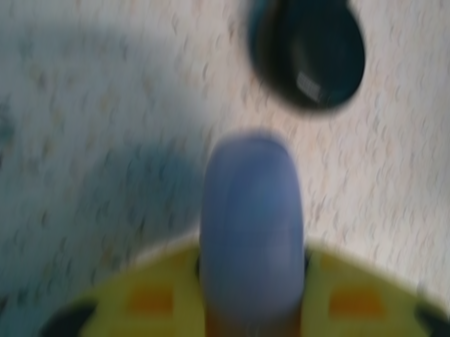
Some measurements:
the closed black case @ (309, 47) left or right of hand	right
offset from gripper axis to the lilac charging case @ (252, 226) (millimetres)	left: 0, up: 26
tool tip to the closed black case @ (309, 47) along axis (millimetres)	55
